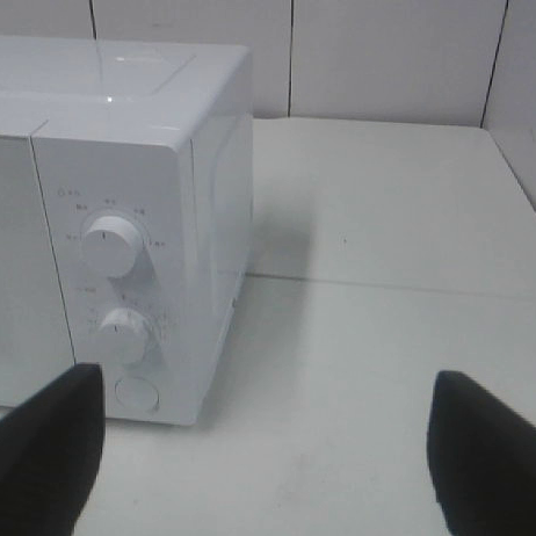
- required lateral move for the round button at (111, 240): left
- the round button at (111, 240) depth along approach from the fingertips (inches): 10
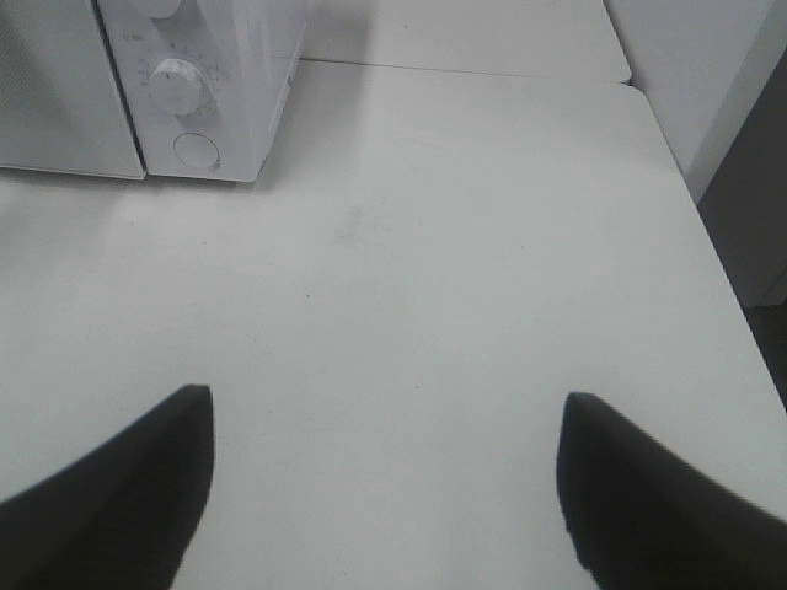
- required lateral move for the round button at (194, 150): left
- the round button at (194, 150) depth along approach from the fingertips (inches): 16
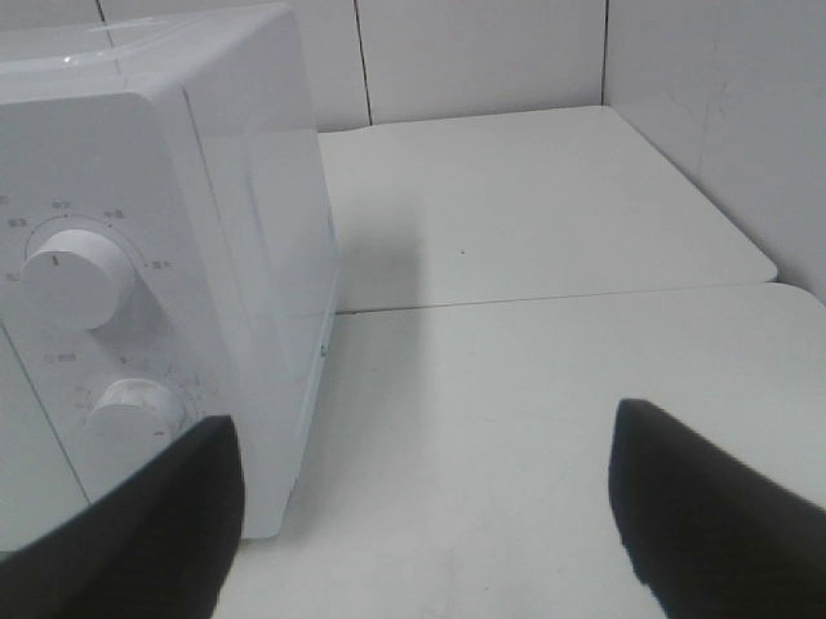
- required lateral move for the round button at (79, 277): left
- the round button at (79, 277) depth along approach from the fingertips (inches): 5
